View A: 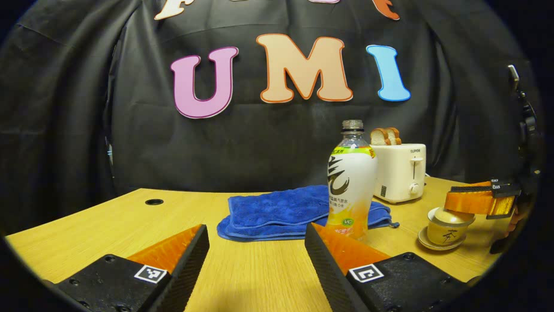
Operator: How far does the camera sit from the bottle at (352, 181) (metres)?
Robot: 0.215
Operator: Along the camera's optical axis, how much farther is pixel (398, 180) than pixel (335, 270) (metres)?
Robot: 0.337
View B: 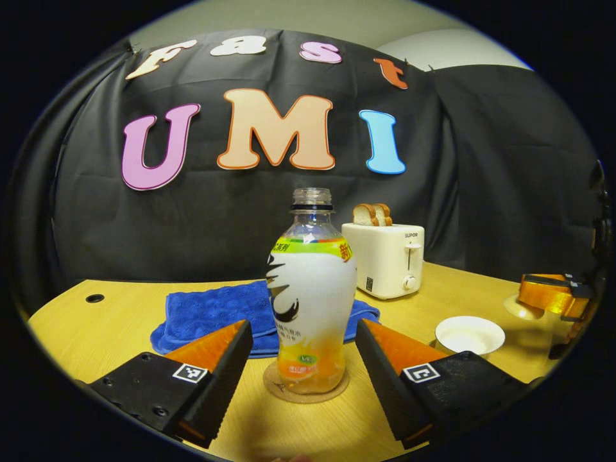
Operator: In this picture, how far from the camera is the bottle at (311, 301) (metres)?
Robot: 0.117
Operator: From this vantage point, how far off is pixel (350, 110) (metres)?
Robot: 0.678
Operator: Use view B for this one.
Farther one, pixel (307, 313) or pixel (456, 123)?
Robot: pixel (456, 123)
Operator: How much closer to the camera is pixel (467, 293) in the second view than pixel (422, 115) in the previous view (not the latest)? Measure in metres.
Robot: 0.354
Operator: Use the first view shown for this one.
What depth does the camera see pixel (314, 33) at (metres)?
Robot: 0.672
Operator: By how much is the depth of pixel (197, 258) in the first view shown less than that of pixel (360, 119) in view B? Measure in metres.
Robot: 0.594
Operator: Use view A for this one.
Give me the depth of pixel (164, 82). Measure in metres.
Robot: 0.702
